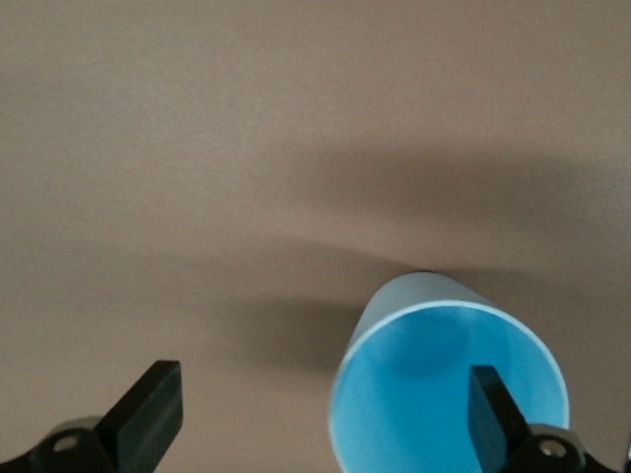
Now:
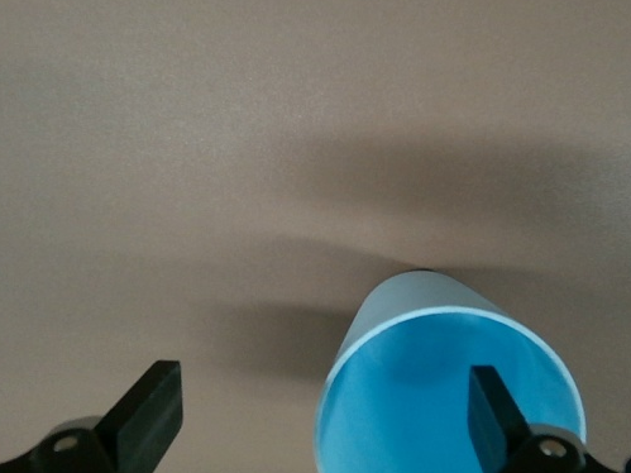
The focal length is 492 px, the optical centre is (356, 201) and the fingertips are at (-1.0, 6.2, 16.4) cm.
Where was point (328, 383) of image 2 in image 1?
[338, 376]
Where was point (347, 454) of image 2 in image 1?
[358, 442]
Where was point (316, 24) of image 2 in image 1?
[327, 46]
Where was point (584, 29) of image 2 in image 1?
[572, 51]
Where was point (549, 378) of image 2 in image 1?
[541, 372]
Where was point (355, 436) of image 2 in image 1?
[366, 426]
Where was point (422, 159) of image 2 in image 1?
[424, 170]
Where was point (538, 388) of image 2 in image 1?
[530, 382]
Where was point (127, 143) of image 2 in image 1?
[152, 154]
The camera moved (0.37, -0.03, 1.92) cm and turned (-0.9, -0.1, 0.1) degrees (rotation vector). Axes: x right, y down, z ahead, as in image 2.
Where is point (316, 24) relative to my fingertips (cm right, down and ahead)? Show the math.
In image 1: (327, 46)
Lens distortion: small
With the camera's turn undone = (327, 46) rotated by (0.9, 0.1, -0.1) degrees = (327, 38)
Disparity in y = 38 - 24 = 14 px
Pixels from centre = 38 - 201 = -163 px
Depth = (focal length · move down - pixels from centre · move ahead) / disparity = (492 · (-0.03) - (-163) · 1.92) / 14 = (-14.76 - (-312.96)) / 14 = 298.2 / 14 = 21.3 cm
Right of the camera = (x - centre x) · depth / focal length = (316 - 356) · 21.3 / 492 = -1.7 cm
Down from the camera = (y - centre y) · depth / focal length = (24 - 201) · 21.3 / 492 = -7.7 cm
From the fingertips = (right, down, depth) - fingertips = (-1.7, -7.7, 21.3) - (-1.0, 6.2, 16.4) = (-0.7, -13.9, 4.9) cm
Between the fingers? no
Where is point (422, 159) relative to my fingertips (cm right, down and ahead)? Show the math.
In image 1: (424, 170)
Lens distortion: small
With the camera's turn undone = (424, 170) rotated by (0.9, 0.1, -0.1) degrees = (425, 162)
Disparity in x = 425 - 422 = 3 px, too small to triangulate
Estimated depth ≈ 21.2 cm
Right of the camera = (x - centre x) · depth / focal length = (422 - 356) · 21.2 / 492 = 2.8 cm
Down from the camera = (y - centre y) · depth / focal length = (159 - 201) · 21.2 / 492 = -1.8 cm
From the fingertips = (right, down, depth) - fingertips = (2.8, -1.8, 21.2) - (-1.0, 6.2, 16.4) = (3.8, -8.0, 4.8) cm
Between the fingers? no
